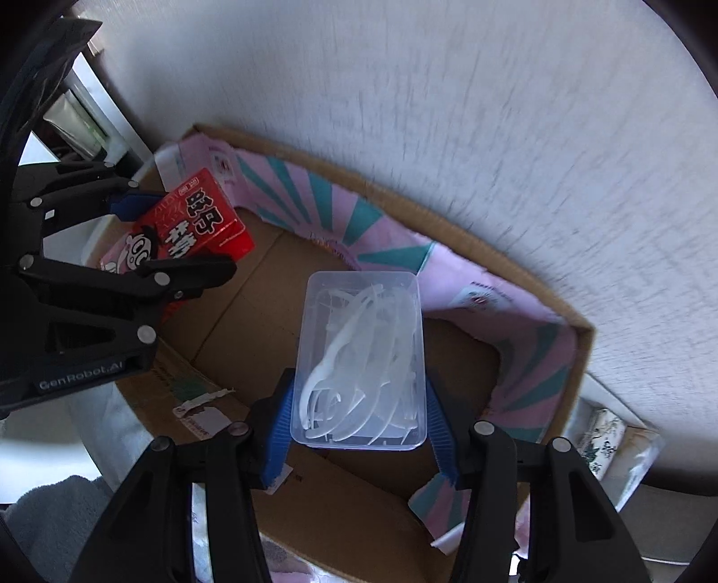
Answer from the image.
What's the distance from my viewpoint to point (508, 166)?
12.4 centimetres
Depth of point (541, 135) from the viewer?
9.5 centimetres
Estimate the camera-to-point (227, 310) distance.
27.5 centimetres
